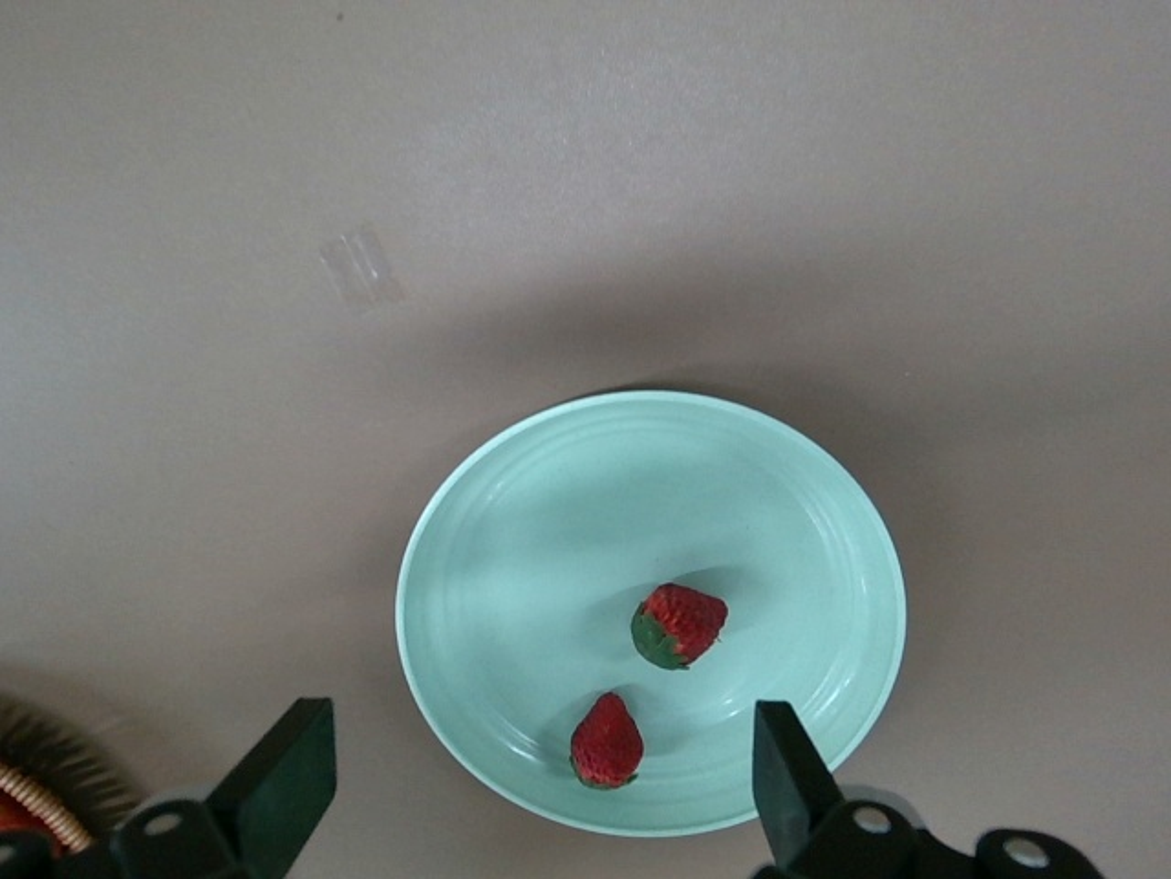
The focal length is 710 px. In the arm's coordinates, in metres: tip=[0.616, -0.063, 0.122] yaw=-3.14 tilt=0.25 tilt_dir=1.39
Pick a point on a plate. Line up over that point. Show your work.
Plate: pixel (612, 495)
Going straight down, the gripper lands at: (578, 501)
Error right in the image ≈ 0.014 m
Error up in the image ≈ 0.003 m
Image right, in the arm's axes = (cos(yaw), sin(yaw)) = (cos(-3.14), sin(-3.14)) = (-1.000, -0.002)
Image up, in the arm's axes = (-sin(yaw), cos(yaw)) = (0.002, -1.000)
Move = error right × image right + error up × image up = 0.014 × (-1.000, -0.002) + 0.003 × (0.002, -1.000) = (-0.014, -0.003) m
New position = tip + move = (0.616, -0.063) + (-0.014, -0.003) = (0.602, -0.066) m
Distance to move = √((-0.014)² + (-0.003)²) = 0.014 m
Lined up before the move (within 0.02 m)? 0.014 < 0.02, so yes
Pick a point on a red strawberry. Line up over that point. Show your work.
Red strawberry: pixel (608, 742)
Going straight down, the gripper lands at: (578, 501)
Error right in the image ≈ 0.012 m
Error up in the image ≈ -0.099 m
Image right, in the arm's axes = (cos(yaw), sin(yaw)) = (cos(-3.14), sin(-3.14)) = (-1.000, -0.002)
Image up, in the arm's axes = (-sin(yaw), cos(yaw)) = (0.002, -1.000)
Move = error right × image right + error up × image up = 0.012 × (-1.000, -0.002) + (-0.099) × (0.002, -1.000) = (-0.012, 0.099) m
New position = tip + move = (0.616, -0.063) + (-0.012, 0.099) = (0.604, 0.036) m
Distance to move = √((-0.012)² + 0.099²) = 0.100 m
Lined up before the move (within 0.02 m)? 0.100 ≥ 0.02, so no
